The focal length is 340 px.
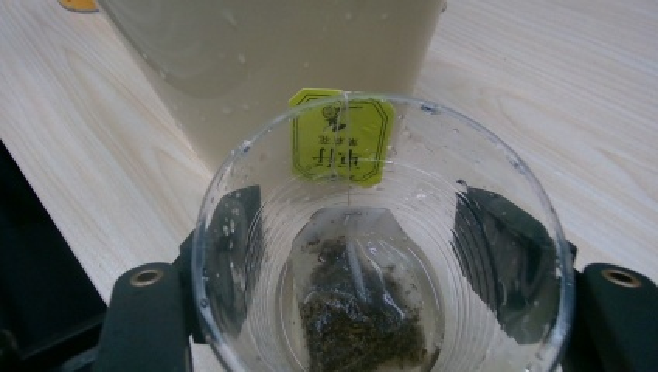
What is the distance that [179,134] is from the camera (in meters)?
0.215

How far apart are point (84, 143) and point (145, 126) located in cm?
3.7

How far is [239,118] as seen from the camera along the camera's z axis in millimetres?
134

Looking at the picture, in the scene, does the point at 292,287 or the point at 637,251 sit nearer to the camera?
the point at 292,287

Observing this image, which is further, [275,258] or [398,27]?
[275,258]

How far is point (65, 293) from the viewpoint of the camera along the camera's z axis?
0.528ft

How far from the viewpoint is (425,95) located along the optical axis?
0.236 meters

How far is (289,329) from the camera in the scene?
0.423 feet

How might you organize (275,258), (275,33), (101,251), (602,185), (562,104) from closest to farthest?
(275,33), (275,258), (101,251), (602,185), (562,104)

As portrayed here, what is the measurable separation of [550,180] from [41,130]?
0.318m

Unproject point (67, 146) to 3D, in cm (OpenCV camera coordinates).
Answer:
(-16.2, -2.5, 20.8)

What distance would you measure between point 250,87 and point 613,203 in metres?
0.205

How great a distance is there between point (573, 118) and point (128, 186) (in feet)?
0.937

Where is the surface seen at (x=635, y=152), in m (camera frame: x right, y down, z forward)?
(0.192, -0.021, 0.208)

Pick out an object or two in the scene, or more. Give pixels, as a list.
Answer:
- wet tea bag [357,309]
- clear plastic cup [233,233]

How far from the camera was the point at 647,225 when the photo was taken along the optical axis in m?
0.181

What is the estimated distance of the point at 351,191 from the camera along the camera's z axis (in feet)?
0.454

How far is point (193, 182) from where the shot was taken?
0.639 ft
